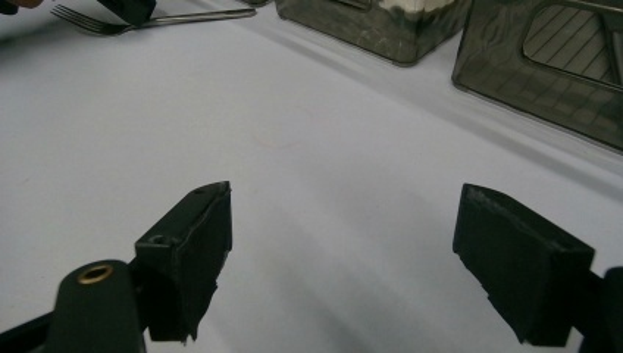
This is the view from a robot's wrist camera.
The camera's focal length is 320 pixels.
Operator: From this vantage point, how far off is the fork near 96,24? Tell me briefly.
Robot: 0.318 meters.
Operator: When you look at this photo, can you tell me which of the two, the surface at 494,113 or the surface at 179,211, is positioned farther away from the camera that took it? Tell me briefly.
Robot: Probably the surface at 494,113.
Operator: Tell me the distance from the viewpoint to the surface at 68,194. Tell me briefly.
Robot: Roughly 0.186 meters from the viewpoint.
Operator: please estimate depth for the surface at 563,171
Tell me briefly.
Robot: It's roughly 0.155 meters from the lens.
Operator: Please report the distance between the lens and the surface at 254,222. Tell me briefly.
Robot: Estimated at 0.159 meters.
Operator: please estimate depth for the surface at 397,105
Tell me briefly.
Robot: Its depth is about 0.200 meters.
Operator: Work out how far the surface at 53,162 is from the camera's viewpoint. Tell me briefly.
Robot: Approximately 0.206 meters.
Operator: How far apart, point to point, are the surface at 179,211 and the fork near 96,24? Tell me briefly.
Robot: About 0.344 meters, straight-line.
